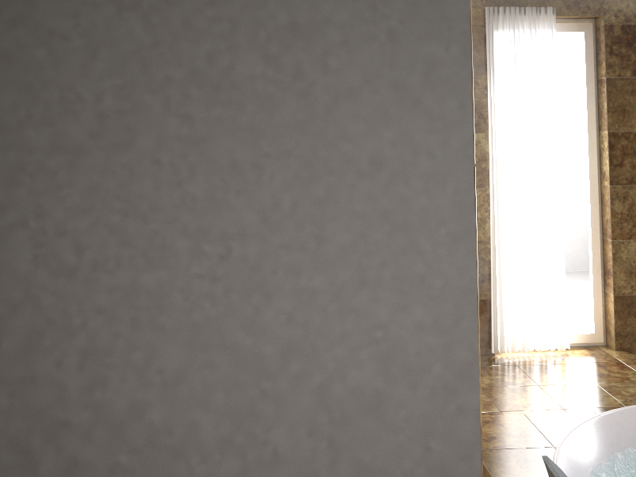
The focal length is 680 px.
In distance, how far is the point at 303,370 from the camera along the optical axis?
0.61m

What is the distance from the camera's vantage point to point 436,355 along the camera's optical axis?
2.02 ft

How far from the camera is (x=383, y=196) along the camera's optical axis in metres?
0.59

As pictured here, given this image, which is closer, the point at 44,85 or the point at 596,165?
the point at 44,85

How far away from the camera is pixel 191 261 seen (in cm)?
59

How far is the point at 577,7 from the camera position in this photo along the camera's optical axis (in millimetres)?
4368

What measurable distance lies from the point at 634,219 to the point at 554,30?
1.36 meters

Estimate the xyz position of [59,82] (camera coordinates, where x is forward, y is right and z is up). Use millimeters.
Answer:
(558, -217, 129)

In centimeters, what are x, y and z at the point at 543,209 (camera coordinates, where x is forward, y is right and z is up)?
(453, 147, 19)

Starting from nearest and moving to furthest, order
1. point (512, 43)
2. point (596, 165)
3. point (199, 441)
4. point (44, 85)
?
point (44, 85)
point (199, 441)
point (512, 43)
point (596, 165)

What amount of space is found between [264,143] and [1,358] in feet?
0.91

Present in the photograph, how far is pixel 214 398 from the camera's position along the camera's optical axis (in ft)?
1.99

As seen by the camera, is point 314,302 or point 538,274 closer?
point 314,302

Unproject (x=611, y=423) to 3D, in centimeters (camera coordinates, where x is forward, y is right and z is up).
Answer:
(321, 127, -78)

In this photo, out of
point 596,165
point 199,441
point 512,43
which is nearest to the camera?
point 199,441

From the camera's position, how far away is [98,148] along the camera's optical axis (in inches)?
22.4

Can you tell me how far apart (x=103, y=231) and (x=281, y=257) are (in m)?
0.15

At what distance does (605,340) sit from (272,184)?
15.6 ft

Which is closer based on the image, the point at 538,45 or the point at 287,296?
the point at 287,296

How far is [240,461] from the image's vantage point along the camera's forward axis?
617mm

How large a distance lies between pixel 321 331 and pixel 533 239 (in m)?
4.18

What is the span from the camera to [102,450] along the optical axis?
0.61m

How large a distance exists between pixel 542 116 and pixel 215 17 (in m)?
4.24
